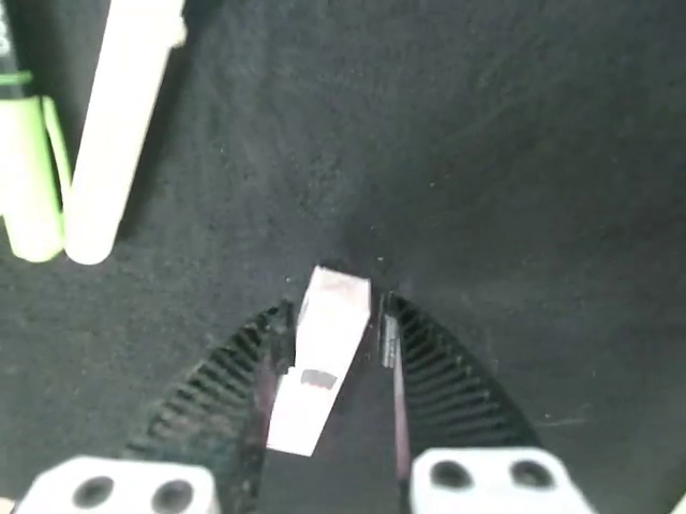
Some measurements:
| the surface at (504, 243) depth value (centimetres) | 12.4 |
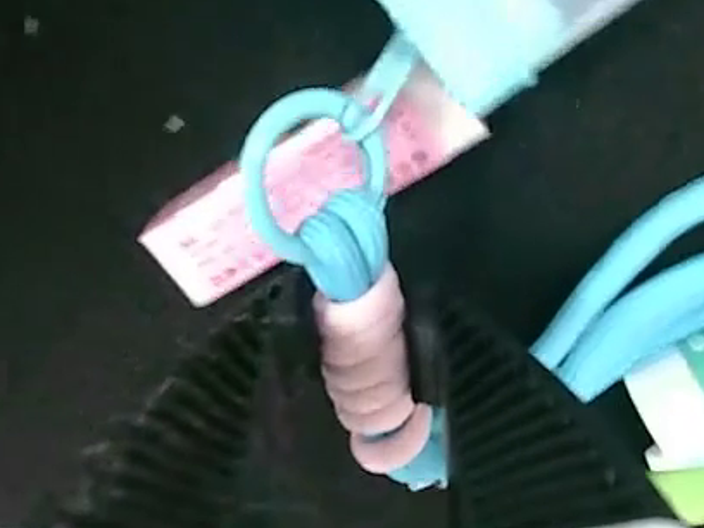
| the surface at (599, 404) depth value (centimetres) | 16.5 |
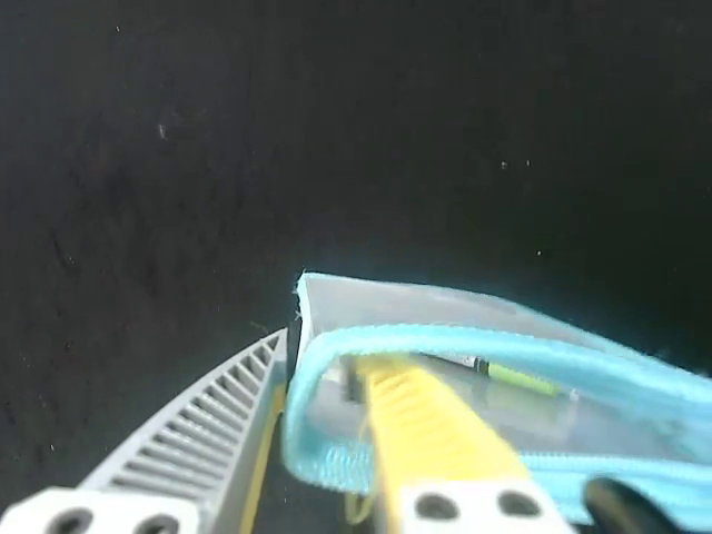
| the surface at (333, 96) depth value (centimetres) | 34.3 |
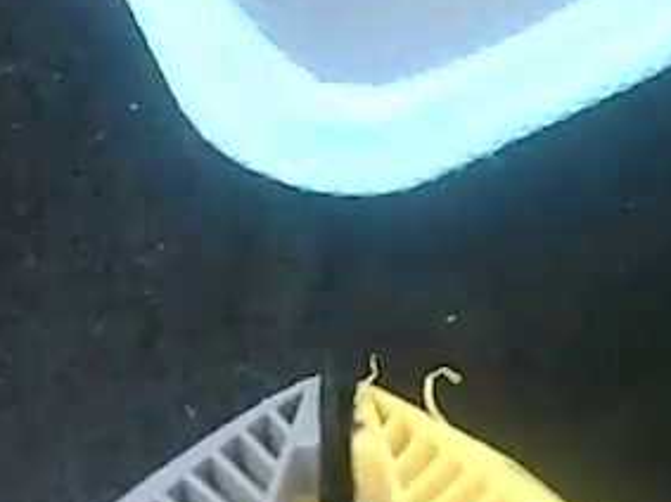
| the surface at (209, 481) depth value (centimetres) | 11.4 |
